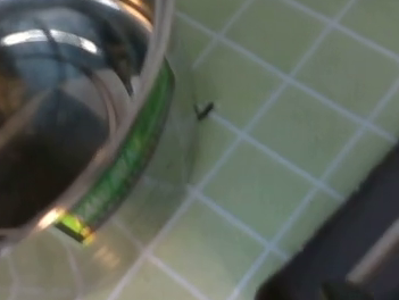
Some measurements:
| the dark rack @ (x=354, y=242) distance from viewpoint (cm) | 34 |
| the spot at (x=151, y=92) distance from viewpoint (cm) | 26 |
| the spot at (x=73, y=4) distance from viewpoint (cm) | 39 |
| the spot at (x=234, y=24) distance from viewpoint (cm) | 40 |
